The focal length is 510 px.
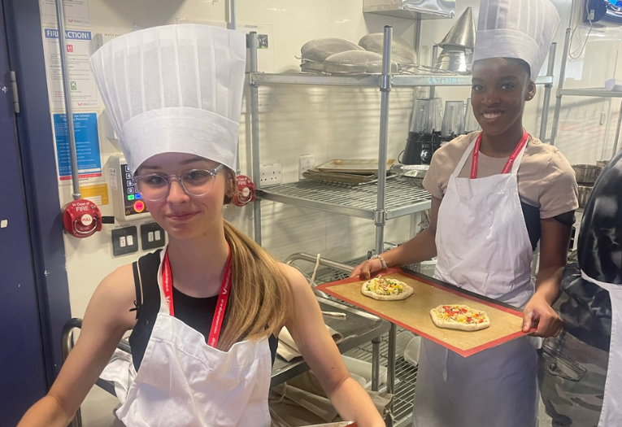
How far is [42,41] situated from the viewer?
1.50m

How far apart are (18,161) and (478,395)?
4.75 ft

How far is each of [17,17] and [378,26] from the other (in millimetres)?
1615

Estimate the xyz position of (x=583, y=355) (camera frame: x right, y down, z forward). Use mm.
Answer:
(532, 278, 999)

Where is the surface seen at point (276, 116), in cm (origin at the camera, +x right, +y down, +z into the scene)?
(-15, -41, 218)

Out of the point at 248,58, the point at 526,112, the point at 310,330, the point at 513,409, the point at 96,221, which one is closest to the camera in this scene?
the point at 310,330

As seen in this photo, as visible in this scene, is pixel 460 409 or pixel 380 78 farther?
pixel 380 78

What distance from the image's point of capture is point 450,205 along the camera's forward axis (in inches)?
56.6

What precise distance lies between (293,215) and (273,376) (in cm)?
121

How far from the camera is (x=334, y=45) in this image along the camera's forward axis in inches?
78.0

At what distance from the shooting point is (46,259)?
1.59 meters

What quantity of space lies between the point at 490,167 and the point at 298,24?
1162mm

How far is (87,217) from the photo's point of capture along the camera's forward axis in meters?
1.60

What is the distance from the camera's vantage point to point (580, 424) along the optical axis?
1.02 m

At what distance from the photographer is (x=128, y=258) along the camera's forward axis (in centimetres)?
180

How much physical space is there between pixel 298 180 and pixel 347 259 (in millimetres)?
527

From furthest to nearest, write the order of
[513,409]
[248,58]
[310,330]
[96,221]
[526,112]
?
[526,112]
[248,58]
[96,221]
[513,409]
[310,330]

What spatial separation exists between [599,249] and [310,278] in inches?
43.9

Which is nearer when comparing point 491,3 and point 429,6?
point 491,3

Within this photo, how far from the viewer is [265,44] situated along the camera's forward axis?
2053 millimetres

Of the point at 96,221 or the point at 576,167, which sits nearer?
the point at 96,221

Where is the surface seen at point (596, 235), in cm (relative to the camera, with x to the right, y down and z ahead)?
(52, 4, 93)

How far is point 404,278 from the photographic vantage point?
1525 mm
